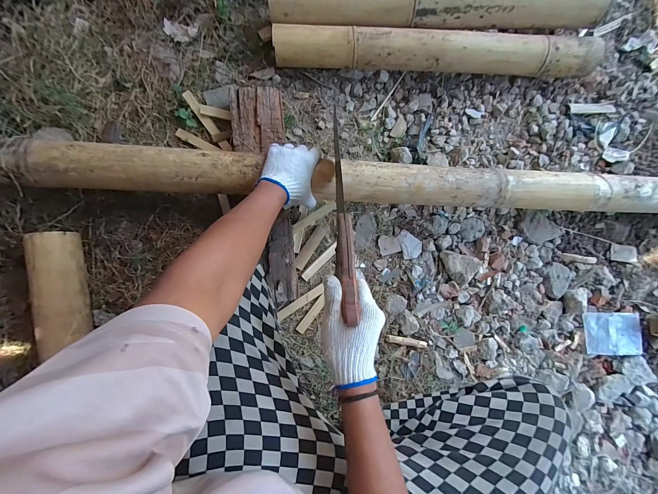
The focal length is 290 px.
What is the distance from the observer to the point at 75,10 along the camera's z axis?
27.31 inches

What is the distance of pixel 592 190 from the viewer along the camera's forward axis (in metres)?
0.619

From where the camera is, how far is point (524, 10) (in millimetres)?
650

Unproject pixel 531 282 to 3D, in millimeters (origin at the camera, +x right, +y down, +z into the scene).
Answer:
(524, 91, 742)

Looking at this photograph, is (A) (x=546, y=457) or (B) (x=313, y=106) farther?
(B) (x=313, y=106)

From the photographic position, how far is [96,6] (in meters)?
0.708

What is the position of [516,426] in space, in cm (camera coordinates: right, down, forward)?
(28.7, 27.4, 43.6)

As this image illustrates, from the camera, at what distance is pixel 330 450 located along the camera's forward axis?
1.294 ft

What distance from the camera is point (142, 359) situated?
0.612 feet

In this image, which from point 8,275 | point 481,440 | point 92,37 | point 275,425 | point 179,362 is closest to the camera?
point 179,362

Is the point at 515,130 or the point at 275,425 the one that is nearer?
the point at 275,425

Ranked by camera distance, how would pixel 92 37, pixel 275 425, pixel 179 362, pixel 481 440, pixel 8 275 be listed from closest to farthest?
pixel 179 362 < pixel 275 425 < pixel 481 440 < pixel 8 275 < pixel 92 37

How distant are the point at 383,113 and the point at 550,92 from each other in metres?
0.449

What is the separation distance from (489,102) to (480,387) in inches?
27.28

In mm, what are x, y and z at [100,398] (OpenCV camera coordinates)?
(-129, 86, 161)

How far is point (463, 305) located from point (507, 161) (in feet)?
1.300

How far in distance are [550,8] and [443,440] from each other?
3.037ft

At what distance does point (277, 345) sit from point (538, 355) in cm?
68.4

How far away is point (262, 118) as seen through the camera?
645 mm

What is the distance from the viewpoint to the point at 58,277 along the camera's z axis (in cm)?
55.1

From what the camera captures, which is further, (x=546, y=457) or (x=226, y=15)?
(x=226, y=15)

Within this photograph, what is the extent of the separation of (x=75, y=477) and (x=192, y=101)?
2.374 ft

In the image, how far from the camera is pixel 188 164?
0.545 meters
